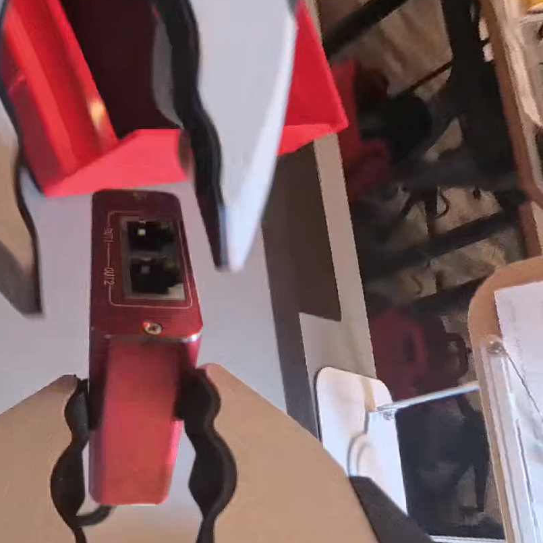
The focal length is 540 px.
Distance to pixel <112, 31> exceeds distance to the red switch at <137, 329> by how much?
About 331 mm.
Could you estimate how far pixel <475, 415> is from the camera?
About 2279 mm.
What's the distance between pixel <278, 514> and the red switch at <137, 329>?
About 45 mm.
